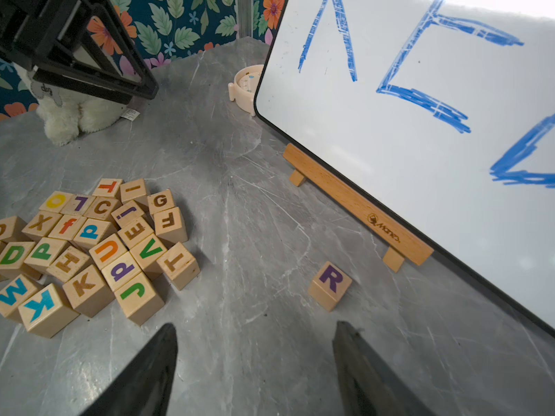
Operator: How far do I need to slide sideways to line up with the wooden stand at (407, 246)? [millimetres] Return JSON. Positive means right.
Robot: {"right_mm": 151}
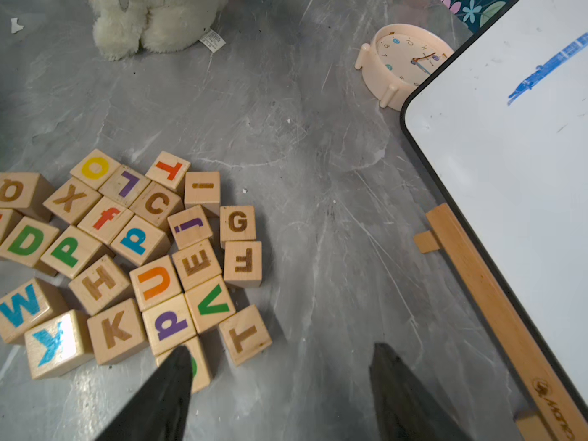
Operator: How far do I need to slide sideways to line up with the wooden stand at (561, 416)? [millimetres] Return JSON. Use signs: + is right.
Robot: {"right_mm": 193}
